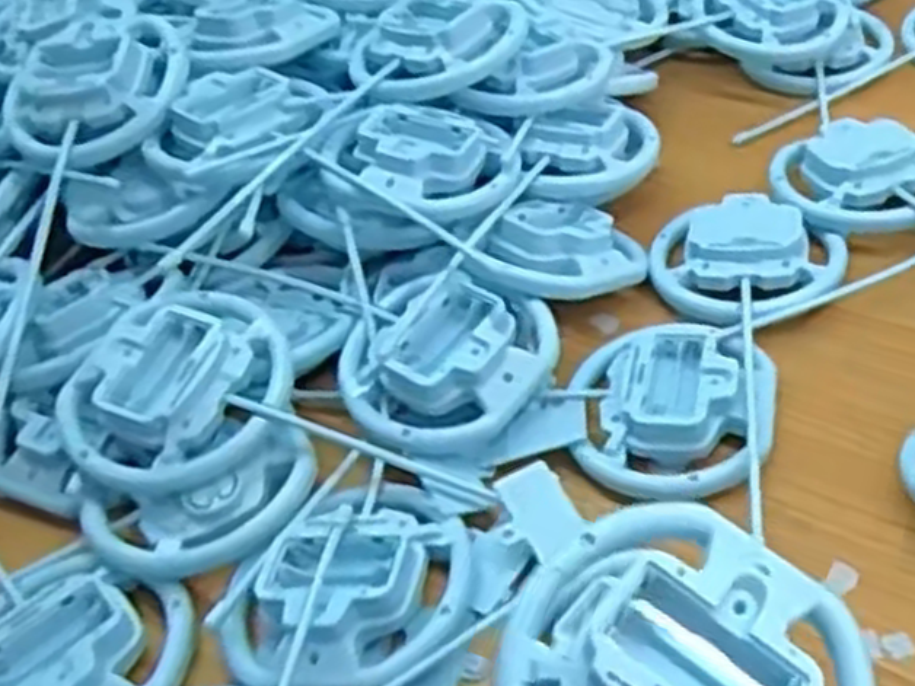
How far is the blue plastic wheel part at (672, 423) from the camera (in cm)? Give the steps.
Edge pixels: (570, 395), (777, 395)
Physical span ≈ 9.5 cm
Span in the image = 777 - 570 = 207 px
Focal length ≈ 1080 px
Depth = focal length * physical span / span in the image = 1080 * 9.5 / 207 = 49.6 cm
